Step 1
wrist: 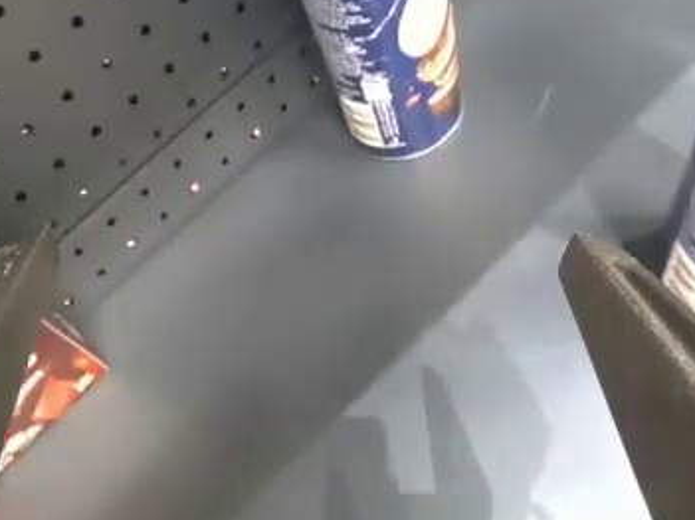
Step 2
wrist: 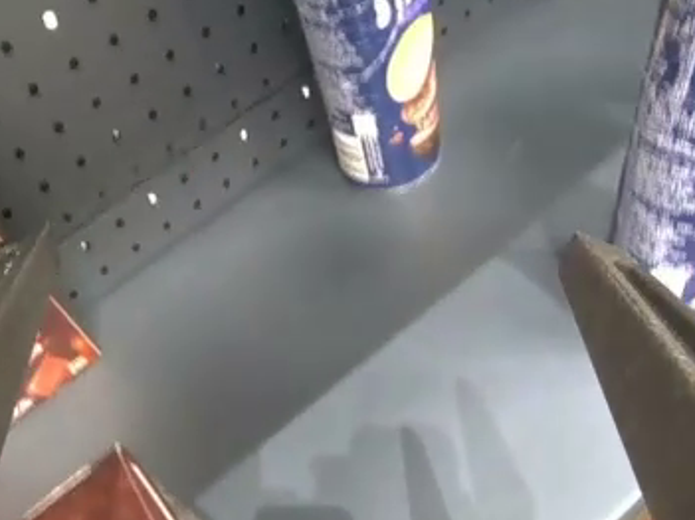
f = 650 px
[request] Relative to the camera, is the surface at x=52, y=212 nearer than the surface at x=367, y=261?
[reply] Yes
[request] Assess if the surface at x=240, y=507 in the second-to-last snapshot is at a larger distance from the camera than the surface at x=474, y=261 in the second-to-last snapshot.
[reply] No
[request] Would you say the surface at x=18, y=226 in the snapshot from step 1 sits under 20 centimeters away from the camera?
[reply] No
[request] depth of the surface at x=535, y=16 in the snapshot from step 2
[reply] Close to 53.9 centimeters.
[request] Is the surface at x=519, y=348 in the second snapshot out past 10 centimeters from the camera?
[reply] Yes
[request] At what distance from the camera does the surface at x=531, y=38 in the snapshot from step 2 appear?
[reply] Close to 52.7 centimeters.
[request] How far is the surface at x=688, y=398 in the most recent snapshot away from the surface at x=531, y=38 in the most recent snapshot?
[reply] I'd say 48.0 centimeters.
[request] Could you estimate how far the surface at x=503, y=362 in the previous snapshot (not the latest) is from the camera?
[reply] The surface at x=503, y=362 in the previous snapshot (not the latest) sits about 30.2 centimeters away.
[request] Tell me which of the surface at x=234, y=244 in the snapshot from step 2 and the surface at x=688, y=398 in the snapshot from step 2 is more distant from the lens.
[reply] My answer is the surface at x=234, y=244 in the snapshot from step 2.
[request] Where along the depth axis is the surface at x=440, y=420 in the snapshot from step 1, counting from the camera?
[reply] Somewhere near 29.1 centimeters.
